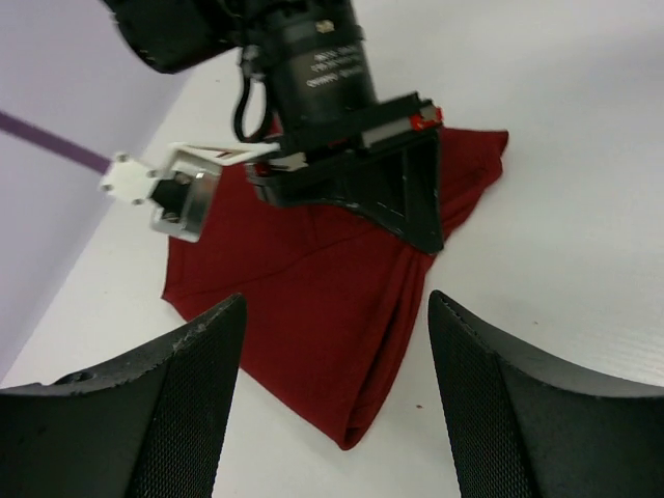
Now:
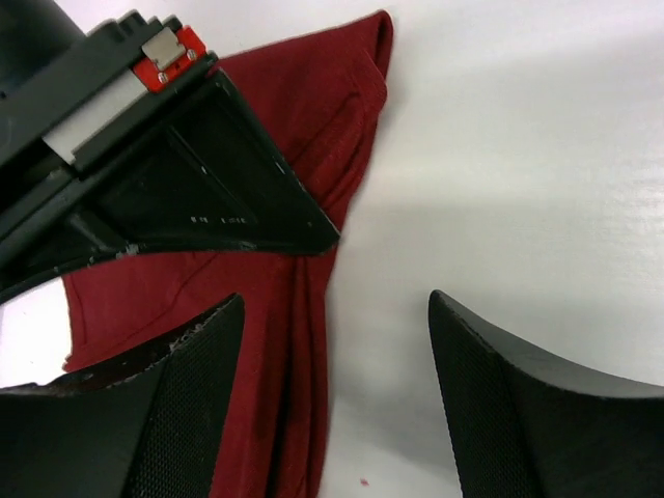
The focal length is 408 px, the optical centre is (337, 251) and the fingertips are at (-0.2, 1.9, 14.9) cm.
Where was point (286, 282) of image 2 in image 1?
[406, 264]
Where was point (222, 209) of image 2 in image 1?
[395, 204]
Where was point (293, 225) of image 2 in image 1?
[422, 230]
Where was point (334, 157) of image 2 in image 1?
[461, 199]
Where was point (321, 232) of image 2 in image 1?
[435, 240]
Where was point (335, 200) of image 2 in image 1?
[448, 225]
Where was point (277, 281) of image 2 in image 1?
[402, 261]
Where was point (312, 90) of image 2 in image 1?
[452, 159]
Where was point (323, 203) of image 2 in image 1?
[442, 224]
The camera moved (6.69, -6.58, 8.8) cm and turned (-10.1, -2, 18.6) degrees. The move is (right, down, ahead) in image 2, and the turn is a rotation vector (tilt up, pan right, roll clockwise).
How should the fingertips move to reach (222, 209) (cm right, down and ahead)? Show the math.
In image 1: (395, 204)
Lens distortion: small
Corrected for the turn = (395, 204) rotated by (10.1, 2, -18.6) degrees = (381, 110)
Parallax in x = 381 − 222 = 159 px
Pixels from centre = 381 − 337 = 44 px
Depth = (focal length × move right − pixels from centre × move ahead) / parallax = (408 × 6.69 − 44 × 8.8) / 159 = (2729.52 − 387.2) / 159 = 2342.32 / 159 = 14.7 cm
Right of the camera = (x − centre x) × depth / focal length = (222 − 337) × 14.7 / 408 = -4.1 cm
Down from the camera = (y − centre y) × depth / focal length = (209 − 251) × 14.7 / 408 = -1.5 cm
From the fingertips = (right, down, depth) − fingertips = (-4.1, -1.5, 14.7) − (-0.2, 1.9, 14.9) = (-3.9, -3.4, -0.2) cm
Between the fingers? no
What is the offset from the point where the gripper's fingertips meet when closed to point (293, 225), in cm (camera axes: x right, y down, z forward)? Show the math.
In image 1: (422, 230)
Lens distortion: small
Corrected for the turn = (422, 230) rotated by (10.1, 2, -18.6) degrees = (416, 128)
Parallax in x = 416 − 293 = 123 px
Pixels from centre = 416 − 337 = 79 px
Depth = (focal length × move right − pixels from centre × move ahead) / parallax = (408 × 6.69 − 79 × 8.8) / 123 = (2729.52 − 695.2) / 123 = 2034.32 / 123 = 16.5 cm
Right of the camera = (x − centre x) × depth / focal length = (293 − 337) × 16.5 / 408 = -1.8 cm
Down from the camera = (y − centre y) × depth / focal length = (225 − 251) × 16.5 / 408 = -1.1 cm
From the fingertips = (right, down, depth) − fingertips = (-1.8, -1.1, 16.5) − (-0.2, 1.9, 14.9) = (-1.6, -3.0, 1.6) cm
Between the fingers? no
